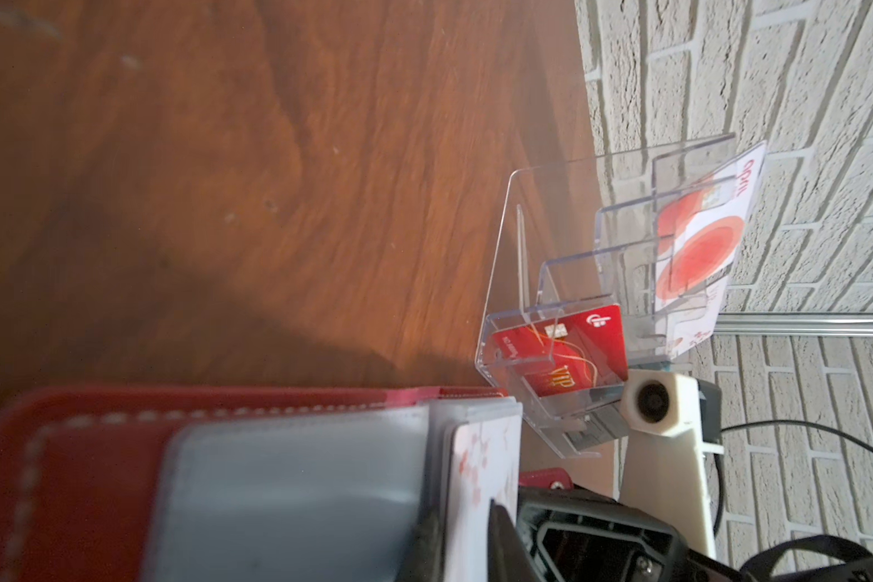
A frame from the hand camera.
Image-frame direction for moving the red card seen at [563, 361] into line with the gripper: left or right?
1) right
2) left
2)
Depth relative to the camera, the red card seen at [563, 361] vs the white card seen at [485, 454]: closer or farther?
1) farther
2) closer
1)
